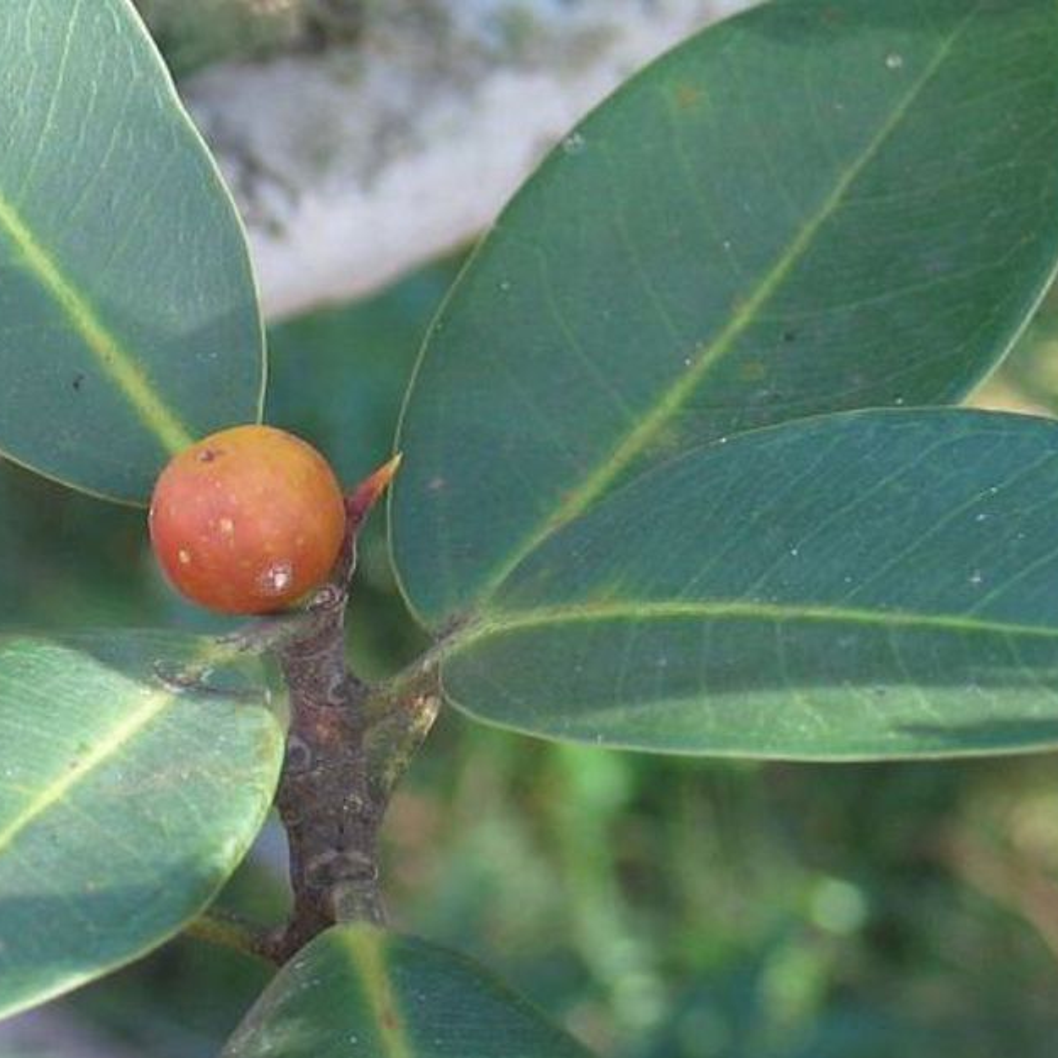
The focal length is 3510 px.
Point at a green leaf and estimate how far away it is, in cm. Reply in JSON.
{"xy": [916, 606], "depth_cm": 17.4}
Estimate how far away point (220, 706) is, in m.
0.178
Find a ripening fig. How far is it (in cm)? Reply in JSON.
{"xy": [247, 518], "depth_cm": 17.9}
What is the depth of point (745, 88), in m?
0.204
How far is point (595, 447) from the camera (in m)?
0.201
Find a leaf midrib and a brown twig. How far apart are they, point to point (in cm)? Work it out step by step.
Leaf midrib: pixel (828, 615), depth: about 17.6 cm
Brown twig: pixel (330, 757), depth: about 18.8 cm
Difference in the image plane: about 2.7 cm
Depth difference = 18.8 - 17.6 = 1.2 cm
Total distance = sqrt(difference in the image plane^2 + depth difference^2) = sqrt(2.7^2 + 1.2^2) = 3.0 cm
